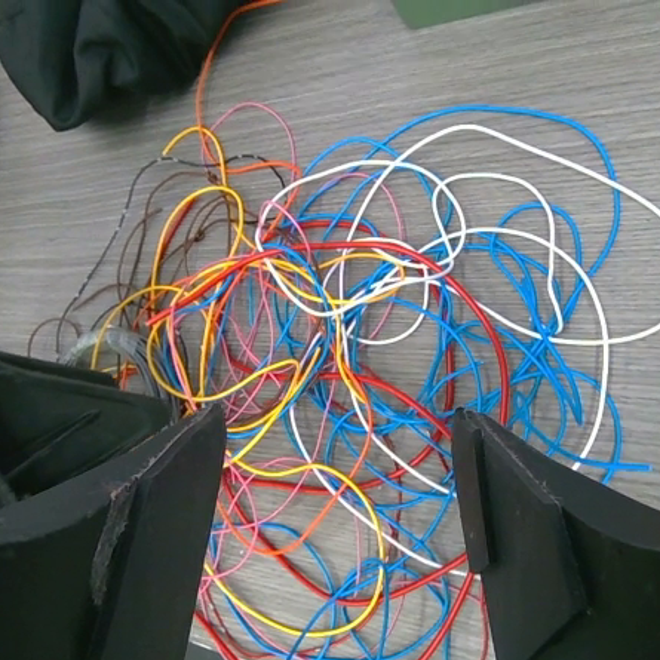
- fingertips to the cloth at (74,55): 32.1 cm
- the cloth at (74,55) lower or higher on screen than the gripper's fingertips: higher
